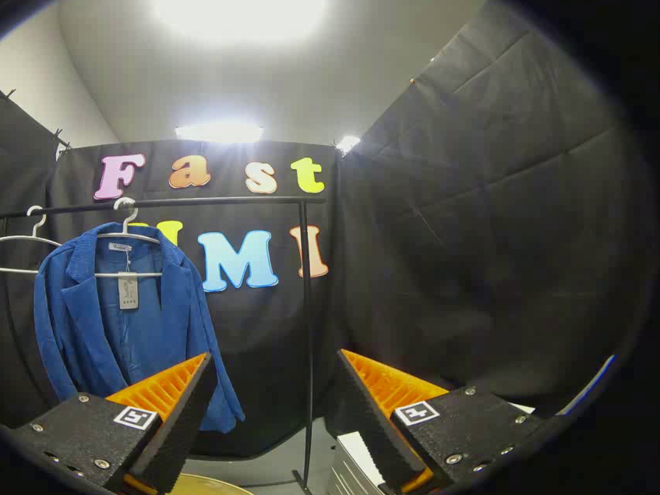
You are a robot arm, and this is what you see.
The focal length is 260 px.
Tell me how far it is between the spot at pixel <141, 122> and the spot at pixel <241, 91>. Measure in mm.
1333 mm
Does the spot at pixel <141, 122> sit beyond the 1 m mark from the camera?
Yes
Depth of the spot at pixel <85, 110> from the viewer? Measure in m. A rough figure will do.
1.20 m
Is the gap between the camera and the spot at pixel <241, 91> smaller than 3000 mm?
Yes
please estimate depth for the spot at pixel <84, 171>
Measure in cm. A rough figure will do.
75 cm
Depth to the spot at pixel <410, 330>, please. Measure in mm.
770 mm
